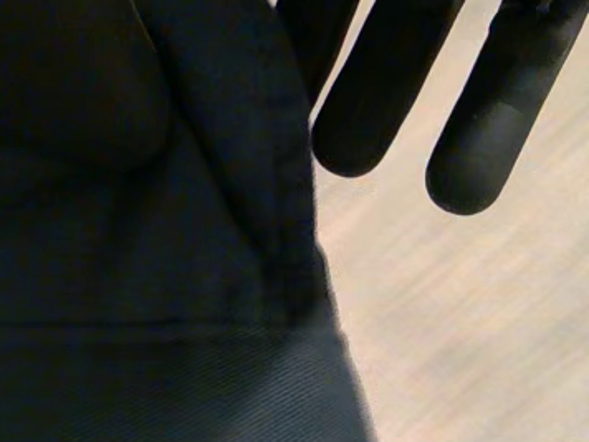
Camera-to-spot at (493,351) range? Answer in mm. A rough figure will do.
564 millimetres
Give the depth of the spot at (394,265) relative to the camera. Answer in mm. A rough figure will do.
574 millimetres
Is the camera more than 400 millimetres away from the spot at (414,149)?
yes
Is the gap between the camera and the spot at (386,295) smaller than 400 millimetres?
no
What distance is there between the spot at (457,360) and the spot at (493,351)? Answer in mm. A rough figure will do.
31 millimetres
Tell me the distance between the spot at (386,295) and the spot at (510,204). Answer in mm. A rough figure will do.
130 millimetres
how far away is the spot at (510,204) from the camera in this shot
Answer in mm. A rough figure will do.
550 millimetres
Need depth of the spot at (457,360) from the camera. Answer in mm. A rough figure will do.
571 millimetres
